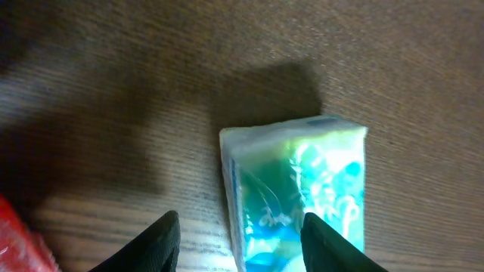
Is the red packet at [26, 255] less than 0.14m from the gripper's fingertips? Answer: Yes.
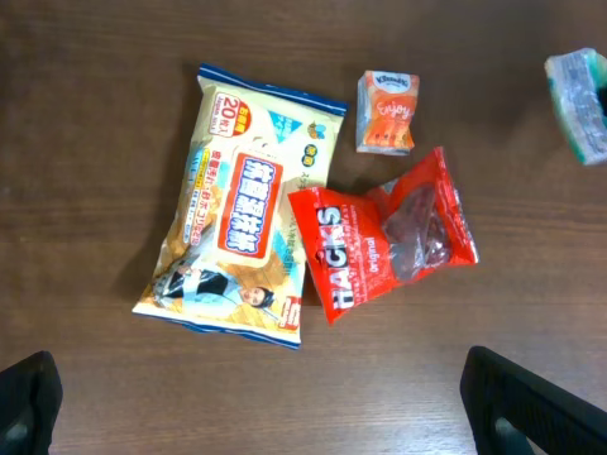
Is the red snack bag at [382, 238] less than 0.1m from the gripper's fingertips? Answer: No.
